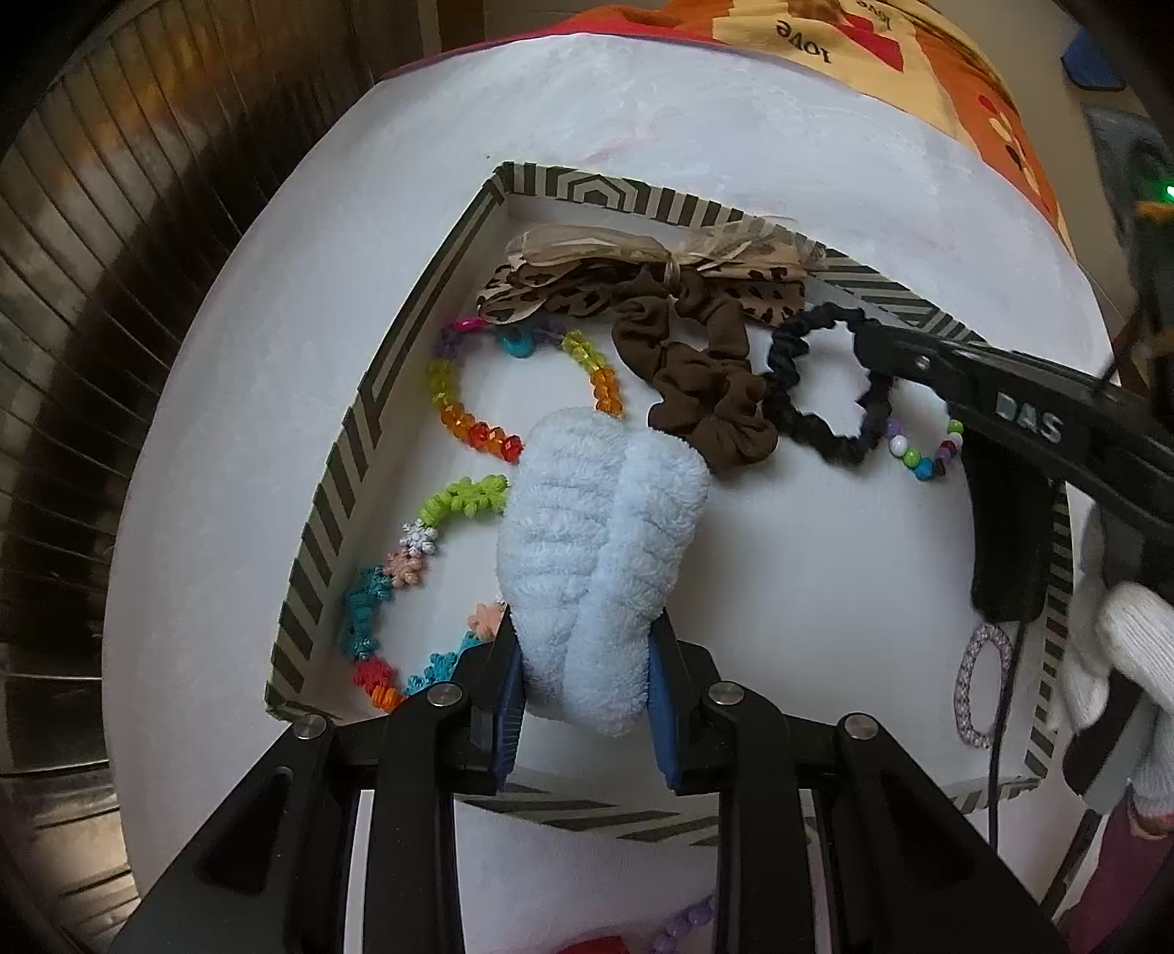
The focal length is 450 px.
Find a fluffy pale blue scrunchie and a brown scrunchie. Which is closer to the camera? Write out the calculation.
Fluffy pale blue scrunchie: at (605, 505), depth ≈ 10.4 cm
Brown scrunchie: at (711, 392), depth ≈ 14.6 cm
Comparison: 10.4 < 14.6
Closer to the camera: fluffy pale blue scrunchie
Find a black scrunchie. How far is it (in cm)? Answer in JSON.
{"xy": [805, 428], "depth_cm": 16.2}
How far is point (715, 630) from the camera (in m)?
0.14
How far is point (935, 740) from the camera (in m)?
0.14
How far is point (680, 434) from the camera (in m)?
0.15
